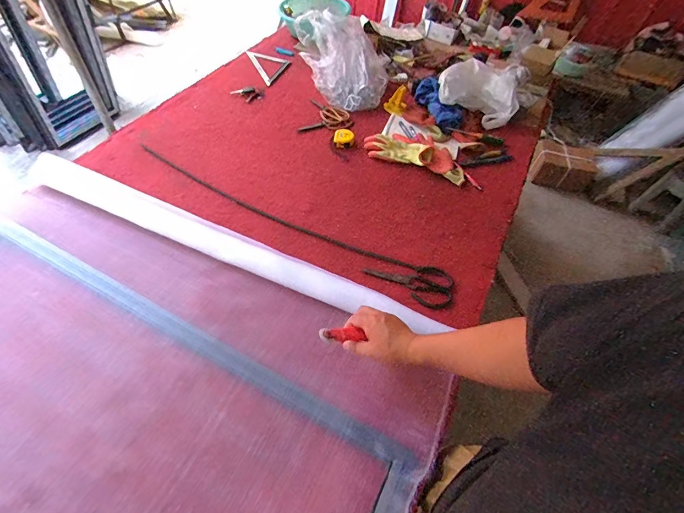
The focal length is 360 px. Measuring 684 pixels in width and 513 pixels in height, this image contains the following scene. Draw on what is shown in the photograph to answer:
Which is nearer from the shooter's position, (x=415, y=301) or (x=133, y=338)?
(x=133, y=338)

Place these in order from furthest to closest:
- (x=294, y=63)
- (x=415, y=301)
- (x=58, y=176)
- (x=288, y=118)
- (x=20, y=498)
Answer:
(x=294, y=63) → (x=288, y=118) → (x=58, y=176) → (x=415, y=301) → (x=20, y=498)

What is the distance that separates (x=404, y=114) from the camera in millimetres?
1387

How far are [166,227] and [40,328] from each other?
0.335m

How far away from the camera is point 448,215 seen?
3.535ft

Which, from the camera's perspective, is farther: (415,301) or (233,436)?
(415,301)

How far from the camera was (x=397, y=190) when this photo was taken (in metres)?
1.108

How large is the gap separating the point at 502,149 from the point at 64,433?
1.424 meters

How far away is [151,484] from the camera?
2.044 ft

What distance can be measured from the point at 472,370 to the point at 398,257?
1.409ft

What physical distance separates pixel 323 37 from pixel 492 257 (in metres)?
1.041

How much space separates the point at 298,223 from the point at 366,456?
0.591 metres

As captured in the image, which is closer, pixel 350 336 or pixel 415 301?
pixel 350 336

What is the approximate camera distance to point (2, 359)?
0.711m

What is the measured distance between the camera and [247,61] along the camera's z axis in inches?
58.92

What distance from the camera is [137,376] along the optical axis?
0.723 meters

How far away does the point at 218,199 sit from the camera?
3.312 ft

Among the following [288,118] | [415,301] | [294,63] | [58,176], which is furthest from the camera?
[294,63]

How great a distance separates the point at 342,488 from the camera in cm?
63.6

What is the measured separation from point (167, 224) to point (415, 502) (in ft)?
2.684

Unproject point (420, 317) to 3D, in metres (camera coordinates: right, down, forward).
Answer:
(0.173, 0.134, 0.789)

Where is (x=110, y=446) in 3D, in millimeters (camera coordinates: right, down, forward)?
(-418, 343, 653)

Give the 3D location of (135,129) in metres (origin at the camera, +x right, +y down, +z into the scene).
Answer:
(-0.685, -0.422, 1.197)
